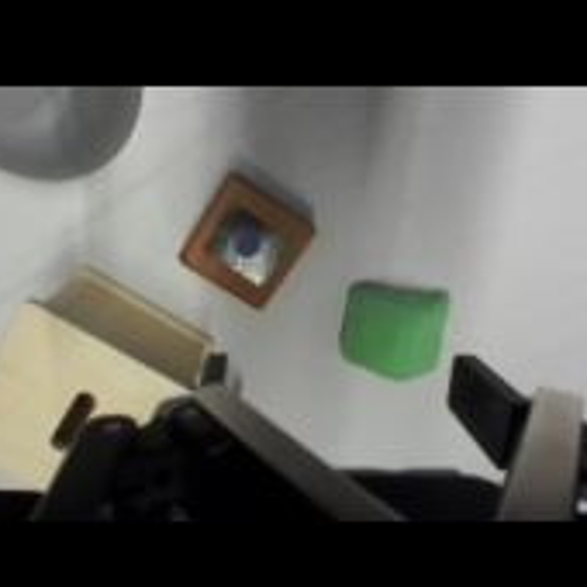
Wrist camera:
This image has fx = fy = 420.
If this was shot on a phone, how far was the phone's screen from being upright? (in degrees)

72 degrees.

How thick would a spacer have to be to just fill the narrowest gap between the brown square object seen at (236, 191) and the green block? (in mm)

66 millimetres.

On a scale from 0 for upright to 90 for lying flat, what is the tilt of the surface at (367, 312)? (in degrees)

62 degrees.

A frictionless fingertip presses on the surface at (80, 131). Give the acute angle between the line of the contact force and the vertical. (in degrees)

45 degrees.

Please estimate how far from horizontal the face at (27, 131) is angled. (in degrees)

24 degrees.

